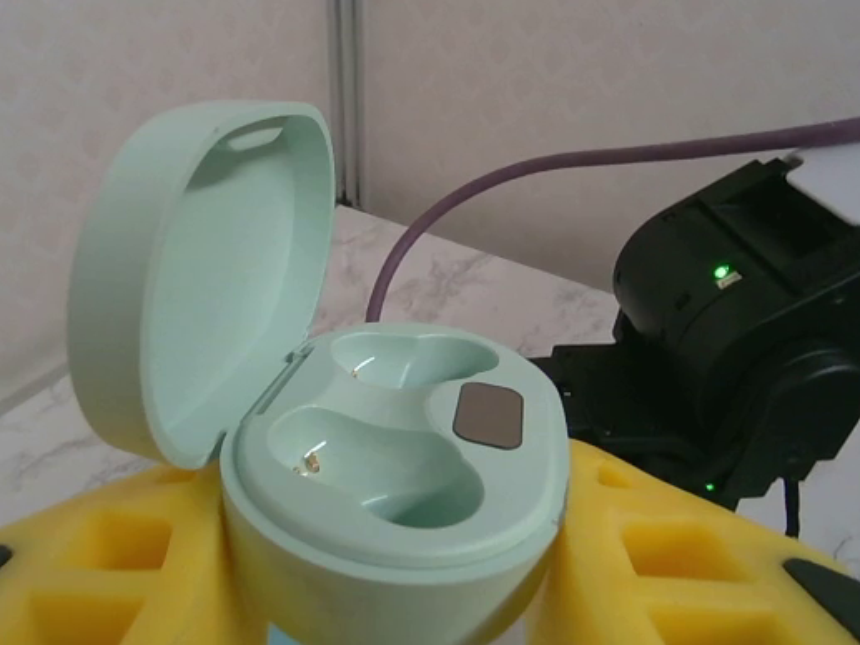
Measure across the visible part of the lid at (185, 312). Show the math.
Physical span ≈ 4.3 cm
Edge pixels: (145, 456), (246, 101)
Span in pixels = sqrt((246 - 145)^2 + (456 - 101)^2) = 369 px
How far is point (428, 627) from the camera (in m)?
0.067
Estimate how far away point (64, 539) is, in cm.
6.5
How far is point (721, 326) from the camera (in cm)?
18.8
